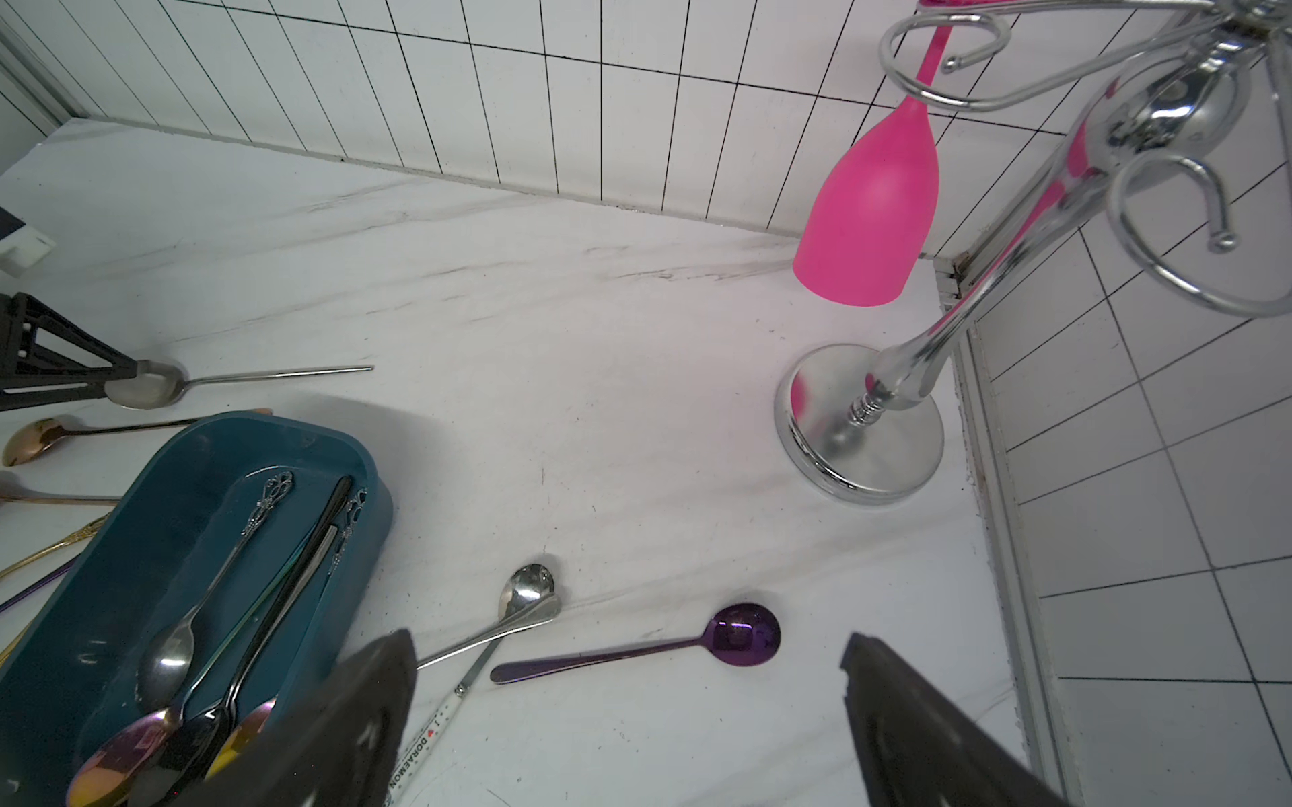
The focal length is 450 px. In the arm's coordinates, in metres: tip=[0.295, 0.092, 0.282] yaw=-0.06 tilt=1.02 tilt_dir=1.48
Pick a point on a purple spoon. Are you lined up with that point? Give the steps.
Purple spoon: at (742, 633)
Spot straight below the gripper: (611, 689)
Error right in the image: about 0.093 m
Error up in the image: about 0.033 m
Image right, in the arm's axes = (cos(yaw), sin(yaw)) = (cos(-0.06), sin(-0.06)) = (0.998, -0.060)
Image up, in the arm's axes = (-sin(yaw), cos(yaw)) = (0.060, 0.998)
Move = error right * image right + error up * image up = 0.093 * (0.998, -0.060) + 0.033 * (0.060, 0.998) = (0.095, 0.027) m
Target = tip + move = (0.295, 0.092) + (0.095, 0.027) = (0.390, 0.119) m
Length of the move = sqrt(0.095^2 + 0.027^2) = 0.099 m
Lined up (within 0.02 m)? 0.099 >= 0.02, so no
